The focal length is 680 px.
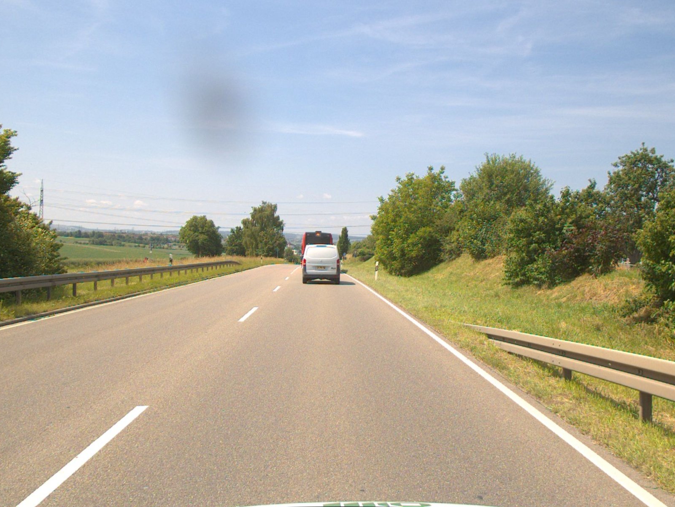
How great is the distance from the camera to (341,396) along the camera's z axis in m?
7.20

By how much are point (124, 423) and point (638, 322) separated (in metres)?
11.7

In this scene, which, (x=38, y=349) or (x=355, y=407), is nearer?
(x=355, y=407)

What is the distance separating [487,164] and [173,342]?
43.0 meters

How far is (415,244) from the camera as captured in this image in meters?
49.4

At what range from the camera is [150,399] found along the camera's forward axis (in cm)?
694

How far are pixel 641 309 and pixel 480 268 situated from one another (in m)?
20.7

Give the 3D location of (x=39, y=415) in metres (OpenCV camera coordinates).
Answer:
(-2.74, 1.41, 6.29)

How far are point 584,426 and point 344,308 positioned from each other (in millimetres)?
12811

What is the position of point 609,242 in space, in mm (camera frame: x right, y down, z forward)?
(8315, -309, 20788)

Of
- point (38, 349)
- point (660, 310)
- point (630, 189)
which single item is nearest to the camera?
point (38, 349)

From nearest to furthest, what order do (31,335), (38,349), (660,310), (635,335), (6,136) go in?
(38,349)
(31,335)
(635,335)
(660,310)
(6,136)

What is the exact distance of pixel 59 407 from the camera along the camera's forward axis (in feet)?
21.5

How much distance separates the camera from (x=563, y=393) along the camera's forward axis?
23.7 ft

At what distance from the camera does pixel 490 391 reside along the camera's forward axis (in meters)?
7.56

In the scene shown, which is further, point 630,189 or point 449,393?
point 630,189

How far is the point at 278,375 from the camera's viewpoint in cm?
842

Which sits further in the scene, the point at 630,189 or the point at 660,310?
the point at 630,189

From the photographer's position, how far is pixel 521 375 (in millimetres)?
8187

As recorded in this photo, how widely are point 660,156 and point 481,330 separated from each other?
1675 inches

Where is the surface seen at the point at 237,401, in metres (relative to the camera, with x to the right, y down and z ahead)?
(-1.02, 1.44, 6.99)

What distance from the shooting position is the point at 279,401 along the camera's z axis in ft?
22.8

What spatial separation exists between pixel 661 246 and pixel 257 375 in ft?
30.8
